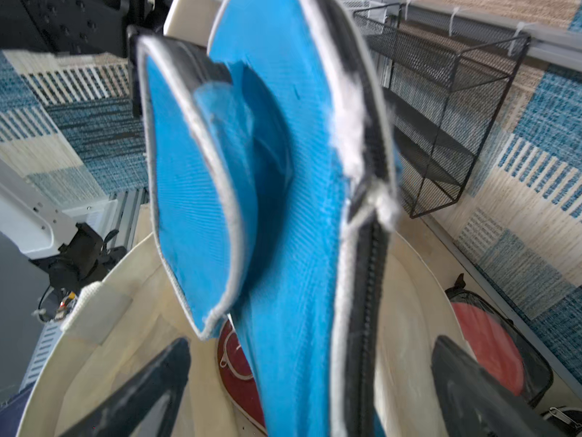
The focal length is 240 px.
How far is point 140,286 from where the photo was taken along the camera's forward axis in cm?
24.9

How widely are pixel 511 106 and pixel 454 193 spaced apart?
18.6 cm

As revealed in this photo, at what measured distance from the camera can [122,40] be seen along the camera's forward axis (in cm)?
24.5

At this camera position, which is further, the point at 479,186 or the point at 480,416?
the point at 479,186

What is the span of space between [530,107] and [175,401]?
0.566 metres

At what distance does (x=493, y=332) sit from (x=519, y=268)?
0.474ft

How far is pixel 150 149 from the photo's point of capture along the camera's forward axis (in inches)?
5.14

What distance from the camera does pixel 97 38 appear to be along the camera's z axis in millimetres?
244

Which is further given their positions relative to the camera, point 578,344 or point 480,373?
point 578,344

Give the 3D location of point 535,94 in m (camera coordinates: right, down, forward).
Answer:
(0.391, -0.185, 0.358)

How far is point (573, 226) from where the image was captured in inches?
13.76

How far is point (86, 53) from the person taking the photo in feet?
0.841

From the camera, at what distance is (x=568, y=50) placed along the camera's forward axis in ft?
0.934

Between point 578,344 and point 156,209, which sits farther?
point 578,344

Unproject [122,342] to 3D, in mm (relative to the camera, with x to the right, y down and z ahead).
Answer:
(-151, 105, 235)

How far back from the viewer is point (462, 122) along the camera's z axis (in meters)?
0.466

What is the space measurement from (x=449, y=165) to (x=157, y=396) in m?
0.626
